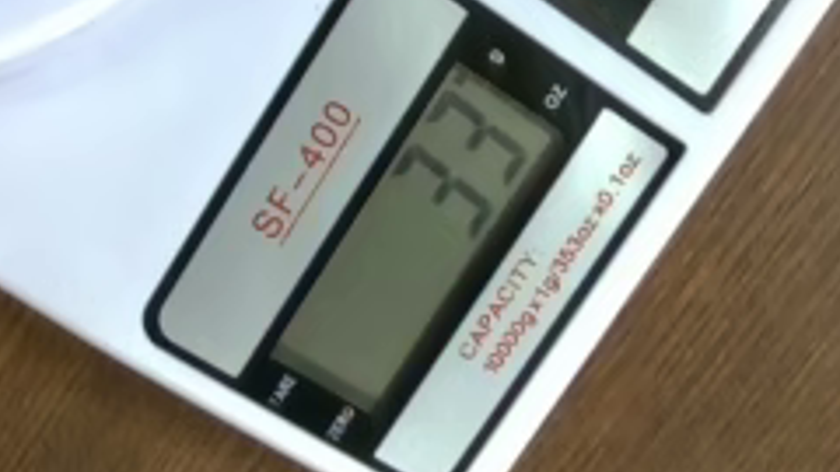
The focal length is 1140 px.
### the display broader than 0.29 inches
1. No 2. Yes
2

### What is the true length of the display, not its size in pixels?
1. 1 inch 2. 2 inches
2

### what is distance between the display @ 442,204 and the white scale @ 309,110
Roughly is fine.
1 inch

